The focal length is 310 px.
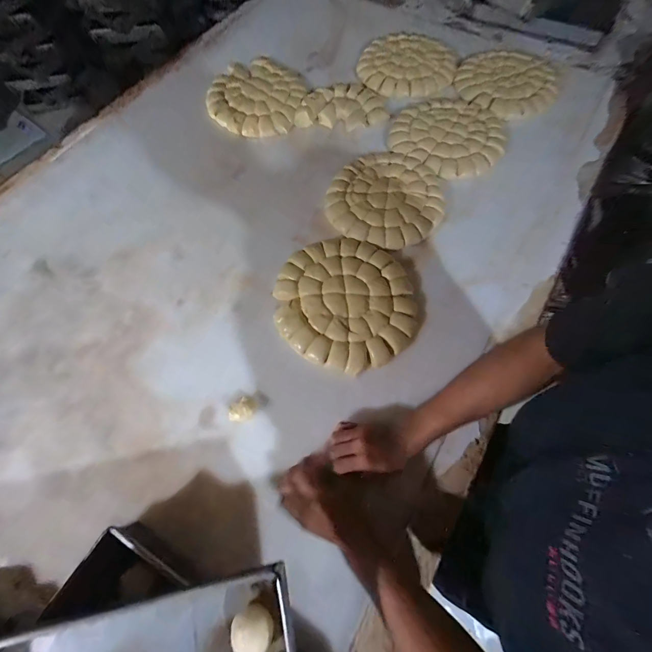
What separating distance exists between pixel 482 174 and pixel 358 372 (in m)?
0.61

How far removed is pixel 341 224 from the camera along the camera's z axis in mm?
697

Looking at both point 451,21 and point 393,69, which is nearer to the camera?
point 393,69

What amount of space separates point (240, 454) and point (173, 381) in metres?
0.18

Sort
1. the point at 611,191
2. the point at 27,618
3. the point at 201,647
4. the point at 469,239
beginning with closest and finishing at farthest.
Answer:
1. the point at 201,647
2. the point at 27,618
3. the point at 469,239
4. the point at 611,191

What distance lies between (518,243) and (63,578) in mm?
1121

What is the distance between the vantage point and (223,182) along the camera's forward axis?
0.75 meters

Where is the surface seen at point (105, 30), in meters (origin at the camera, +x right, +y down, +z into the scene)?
(-1.345, -1.799, 1.910)

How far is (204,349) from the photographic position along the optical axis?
599 millimetres

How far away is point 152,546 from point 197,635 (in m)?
0.14

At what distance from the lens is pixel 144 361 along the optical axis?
1.939 ft

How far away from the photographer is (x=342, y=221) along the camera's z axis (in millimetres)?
699

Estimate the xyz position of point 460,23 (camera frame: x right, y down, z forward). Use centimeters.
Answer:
(42.9, -96.6, 100.0)

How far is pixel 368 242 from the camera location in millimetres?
676

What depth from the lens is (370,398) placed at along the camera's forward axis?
0.56 m

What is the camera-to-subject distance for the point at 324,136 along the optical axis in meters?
0.84

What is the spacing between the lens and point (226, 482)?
49.8 centimetres

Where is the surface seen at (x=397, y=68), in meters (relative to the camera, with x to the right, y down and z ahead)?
(0.200, -0.726, 0.882)

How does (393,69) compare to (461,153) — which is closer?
(461,153)

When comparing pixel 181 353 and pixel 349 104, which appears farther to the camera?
pixel 349 104

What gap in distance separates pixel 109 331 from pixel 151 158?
472mm

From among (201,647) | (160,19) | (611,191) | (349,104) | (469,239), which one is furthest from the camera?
(160,19)

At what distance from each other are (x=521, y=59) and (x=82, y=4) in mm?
2395
